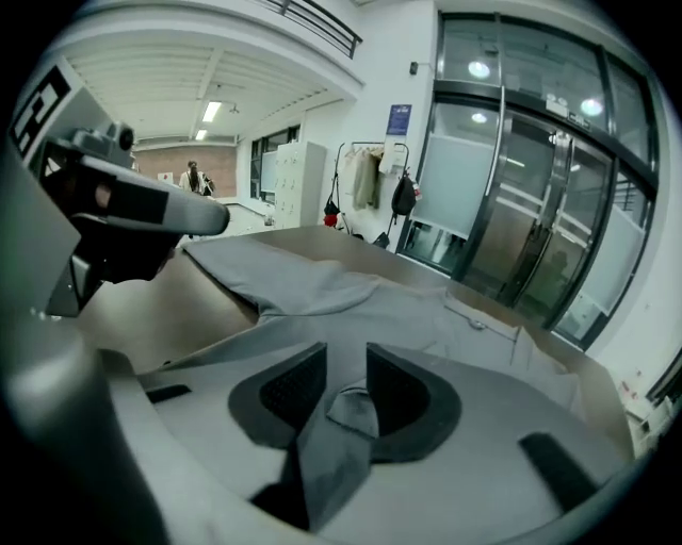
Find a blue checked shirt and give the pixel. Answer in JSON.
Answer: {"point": null}
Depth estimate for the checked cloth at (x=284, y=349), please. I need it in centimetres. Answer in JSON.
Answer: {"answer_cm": null}
